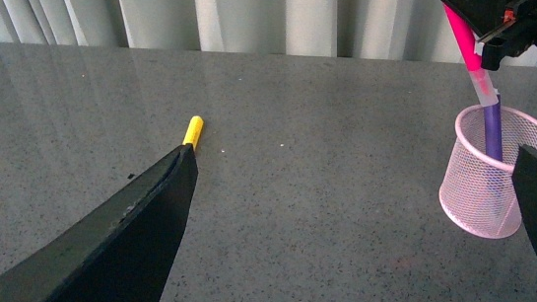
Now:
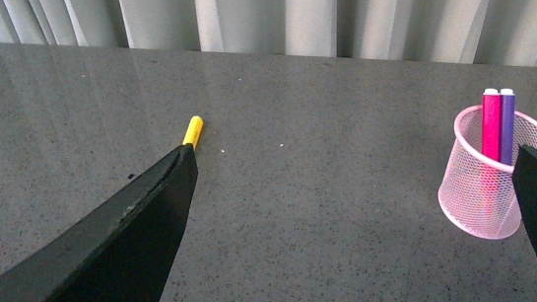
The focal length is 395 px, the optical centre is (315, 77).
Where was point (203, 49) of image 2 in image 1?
[203, 49]
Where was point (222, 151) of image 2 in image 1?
[222, 151]
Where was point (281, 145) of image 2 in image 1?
[281, 145]
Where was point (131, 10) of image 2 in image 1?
[131, 10]
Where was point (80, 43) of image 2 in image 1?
[79, 43]
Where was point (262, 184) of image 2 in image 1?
[262, 184]
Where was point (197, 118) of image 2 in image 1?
[197, 118]
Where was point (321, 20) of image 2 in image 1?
[322, 20]
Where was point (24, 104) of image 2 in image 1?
[23, 103]
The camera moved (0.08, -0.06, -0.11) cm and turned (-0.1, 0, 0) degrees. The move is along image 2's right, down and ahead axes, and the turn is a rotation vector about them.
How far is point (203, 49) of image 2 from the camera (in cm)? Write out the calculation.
Same point in image 1: (203, 49)
Lens distortion: small
Without the rotation = (203, 49) rotated by (0.1, 0, 0) degrees = (203, 48)
Shift in y = 48 - 49 = -1 px, too small to triangulate
Depth ≈ 67.5 cm
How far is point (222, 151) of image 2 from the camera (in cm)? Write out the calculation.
Same point in image 1: (222, 151)
Lens distortion: small
Without the rotation = (222, 151) rotated by (0.1, 0, 0) degrees = (222, 150)
Shift in y = 150 - 151 = -1 px, too small to triangulate
Depth ≈ 46.0 cm
